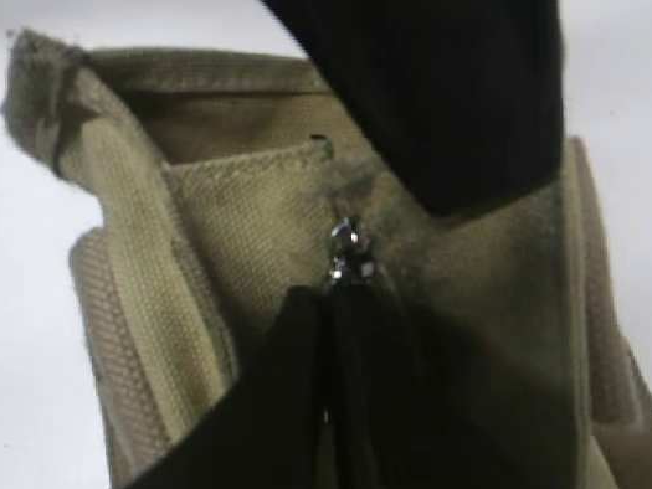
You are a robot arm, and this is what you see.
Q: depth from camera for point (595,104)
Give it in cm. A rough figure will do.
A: It's 32cm away.
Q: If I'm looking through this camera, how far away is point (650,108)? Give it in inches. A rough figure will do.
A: Roughly 12in.
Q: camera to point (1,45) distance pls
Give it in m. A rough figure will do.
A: Its depth is about 0.34m.
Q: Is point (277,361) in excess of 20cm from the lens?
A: nope
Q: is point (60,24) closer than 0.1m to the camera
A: nope
